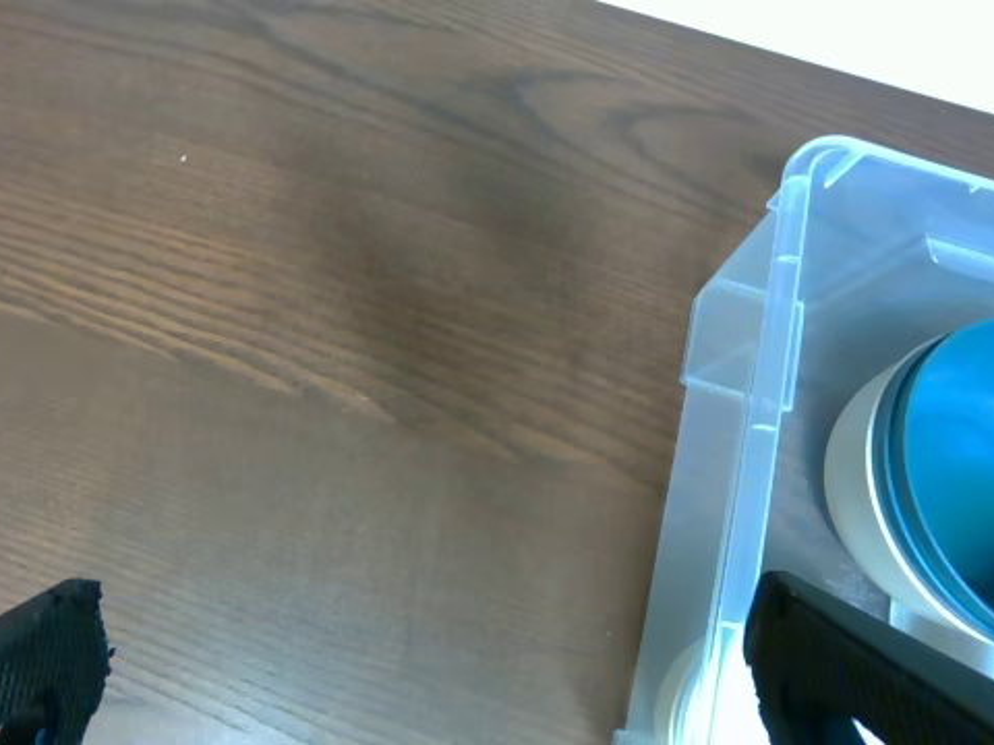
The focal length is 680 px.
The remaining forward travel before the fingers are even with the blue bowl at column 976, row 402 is 26.3 cm.
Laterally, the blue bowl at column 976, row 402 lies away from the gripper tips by 32.1 cm to the right.
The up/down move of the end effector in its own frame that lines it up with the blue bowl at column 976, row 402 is 10.9 cm down.
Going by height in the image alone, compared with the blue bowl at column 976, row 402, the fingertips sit lower.
